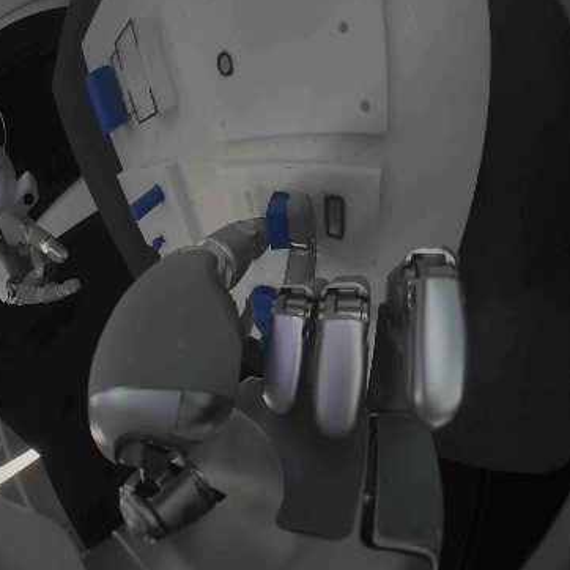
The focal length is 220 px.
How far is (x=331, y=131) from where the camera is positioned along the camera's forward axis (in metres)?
0.097

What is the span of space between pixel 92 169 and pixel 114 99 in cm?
33.3

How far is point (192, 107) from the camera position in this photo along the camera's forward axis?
5.31 inches

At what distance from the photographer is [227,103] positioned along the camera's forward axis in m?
0.113

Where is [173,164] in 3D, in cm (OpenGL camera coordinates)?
(-10.9, 9.5, -18.1)

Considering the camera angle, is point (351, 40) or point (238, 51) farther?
point (238, 51)

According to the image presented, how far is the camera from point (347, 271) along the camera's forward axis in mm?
157

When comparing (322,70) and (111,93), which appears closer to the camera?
(322,70)

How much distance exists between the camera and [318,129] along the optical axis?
0.327 ft

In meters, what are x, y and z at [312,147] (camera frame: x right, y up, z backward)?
(0.017, 0.064, -0.115)

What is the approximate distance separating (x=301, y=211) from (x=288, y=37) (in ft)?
0.248

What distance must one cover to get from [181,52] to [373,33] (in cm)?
13.4

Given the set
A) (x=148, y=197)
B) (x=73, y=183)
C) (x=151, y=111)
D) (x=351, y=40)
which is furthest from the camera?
(x=73, y=183)

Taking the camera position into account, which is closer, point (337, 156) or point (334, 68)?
point (334, 68)

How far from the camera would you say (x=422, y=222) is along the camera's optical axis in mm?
109

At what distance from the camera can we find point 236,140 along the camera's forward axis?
0.137 meters

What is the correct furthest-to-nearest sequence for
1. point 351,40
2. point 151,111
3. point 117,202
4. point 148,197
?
point 117,202 > point 148,197 > point 151,111 > point 351,40

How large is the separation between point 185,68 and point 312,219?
0.435ft

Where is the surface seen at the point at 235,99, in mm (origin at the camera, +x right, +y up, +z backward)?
(-28, 90, -109)

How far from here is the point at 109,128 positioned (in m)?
0.158

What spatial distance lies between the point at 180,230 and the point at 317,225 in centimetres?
16.8

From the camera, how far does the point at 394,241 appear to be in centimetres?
12.5

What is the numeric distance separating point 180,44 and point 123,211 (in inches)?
14.32
